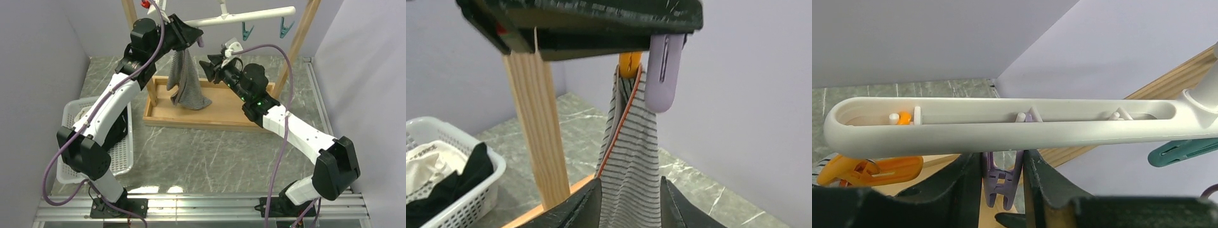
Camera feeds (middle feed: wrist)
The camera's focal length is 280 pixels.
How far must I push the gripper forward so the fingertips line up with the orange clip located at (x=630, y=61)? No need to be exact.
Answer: 4 inches
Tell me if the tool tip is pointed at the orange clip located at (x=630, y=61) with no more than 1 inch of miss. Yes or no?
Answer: yes
